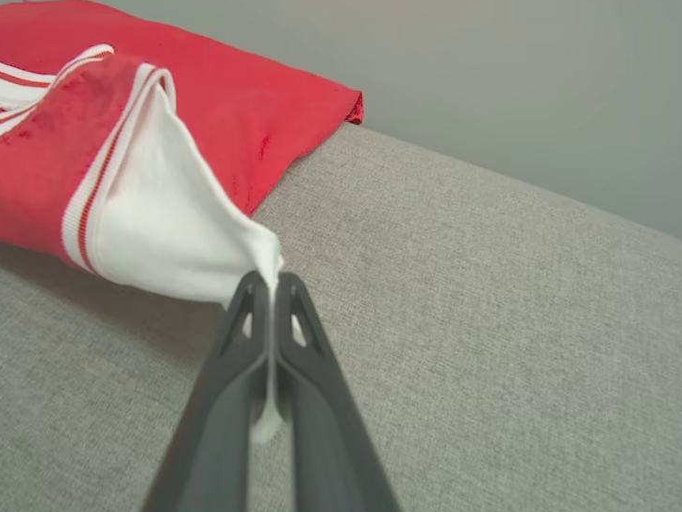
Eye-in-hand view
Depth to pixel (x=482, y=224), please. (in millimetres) 309 millimetres.
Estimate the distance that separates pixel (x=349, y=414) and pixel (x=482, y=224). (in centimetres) 25.6 centimetres.
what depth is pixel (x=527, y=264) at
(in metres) 0.293 metres.
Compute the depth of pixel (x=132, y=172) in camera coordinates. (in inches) 5.0 inches.
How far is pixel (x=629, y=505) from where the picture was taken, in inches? 8.4 inches.
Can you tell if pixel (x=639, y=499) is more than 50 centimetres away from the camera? No.
